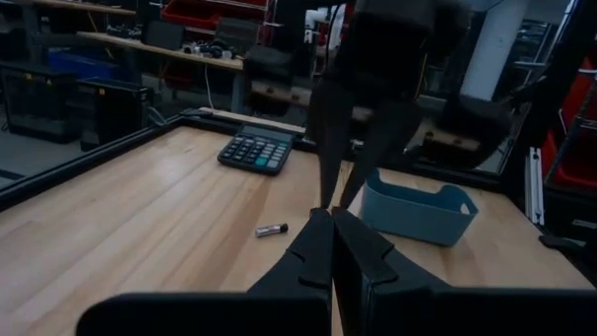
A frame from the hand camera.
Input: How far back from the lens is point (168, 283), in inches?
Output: 12.1 inches.
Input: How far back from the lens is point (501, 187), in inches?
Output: 26.1 inches.
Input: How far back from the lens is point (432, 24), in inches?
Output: 7.2 inches.
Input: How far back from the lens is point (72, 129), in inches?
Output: 99.7 inches.
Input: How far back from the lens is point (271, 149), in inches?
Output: 24.4 inches.
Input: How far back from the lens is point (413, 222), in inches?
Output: 17.1 inches.
